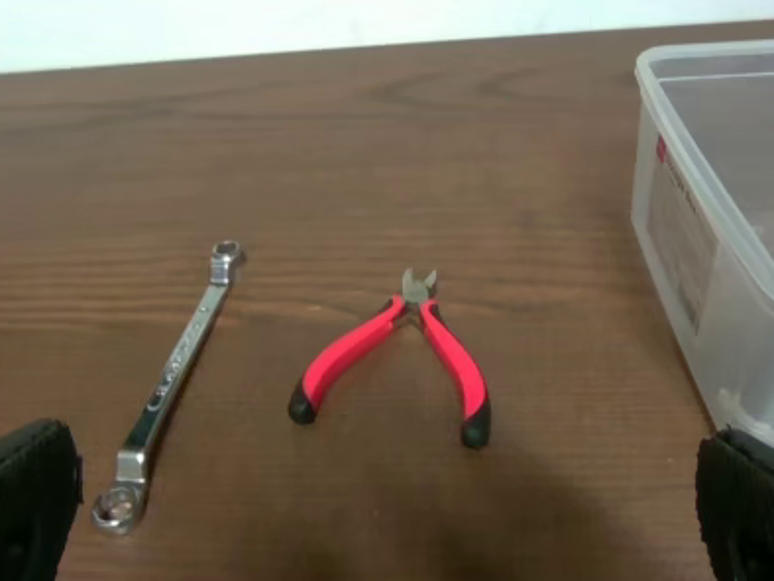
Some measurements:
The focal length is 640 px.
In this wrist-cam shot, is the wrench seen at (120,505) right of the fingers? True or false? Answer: false
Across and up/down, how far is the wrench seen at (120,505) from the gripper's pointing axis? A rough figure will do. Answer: Left 0.11 m / down 0.14 m.
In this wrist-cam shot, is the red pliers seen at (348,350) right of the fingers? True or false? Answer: false
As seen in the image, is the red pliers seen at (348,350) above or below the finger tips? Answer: Above.
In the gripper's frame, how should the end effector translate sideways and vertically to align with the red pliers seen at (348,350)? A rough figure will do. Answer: Left 0.02 m / down 0.11 m.
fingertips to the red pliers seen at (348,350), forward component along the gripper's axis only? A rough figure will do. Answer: Approximately 0.17 m.
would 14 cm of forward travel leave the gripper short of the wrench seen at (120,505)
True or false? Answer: false
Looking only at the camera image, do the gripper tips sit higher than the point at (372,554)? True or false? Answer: True.
